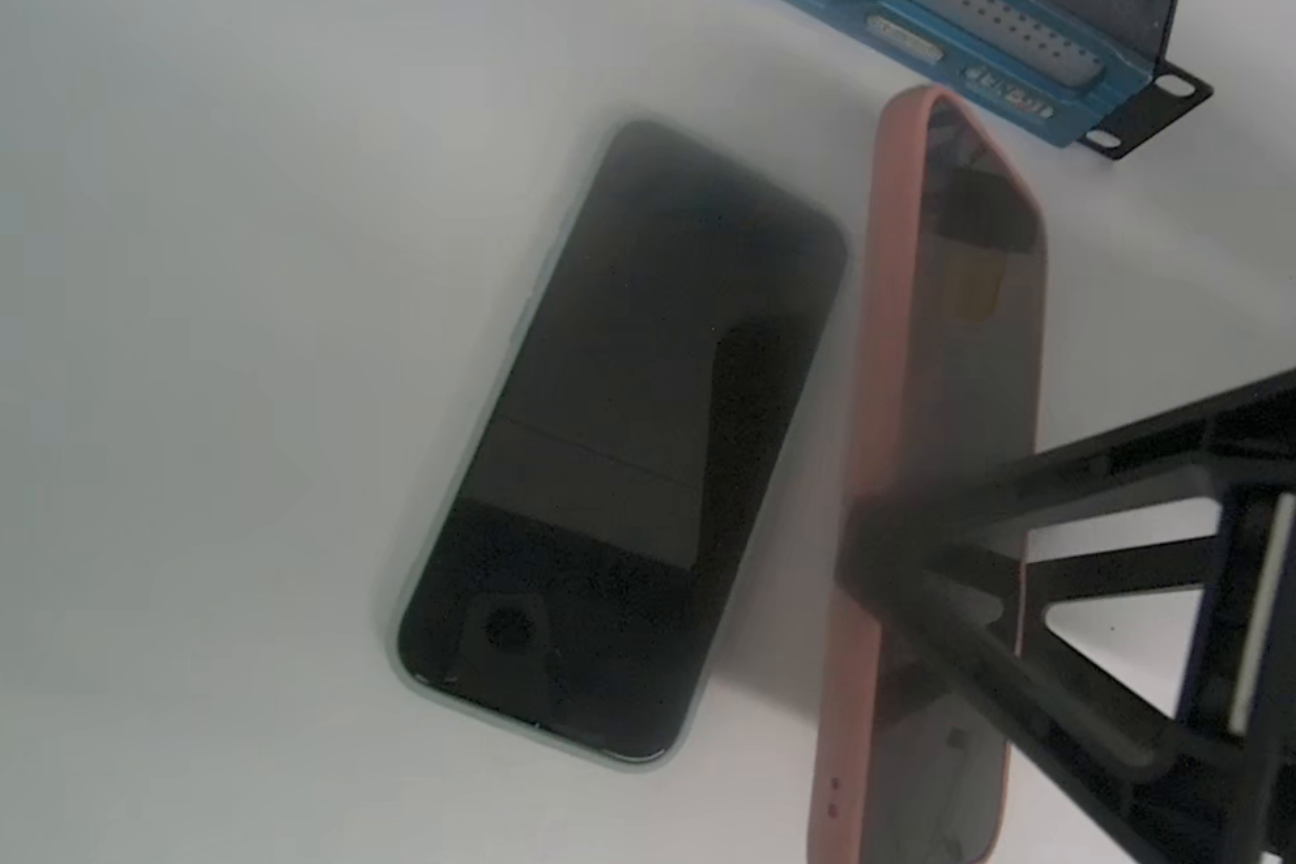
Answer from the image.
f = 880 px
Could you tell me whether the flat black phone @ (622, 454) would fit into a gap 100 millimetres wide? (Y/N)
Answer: Y
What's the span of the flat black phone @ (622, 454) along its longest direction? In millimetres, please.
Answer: It measures roughly 148 millimetres.
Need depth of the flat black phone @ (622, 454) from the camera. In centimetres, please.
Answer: It's roughly 21.7 centimetres from the lens.
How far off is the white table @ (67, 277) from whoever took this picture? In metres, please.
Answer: Looks like 0.193 metres.
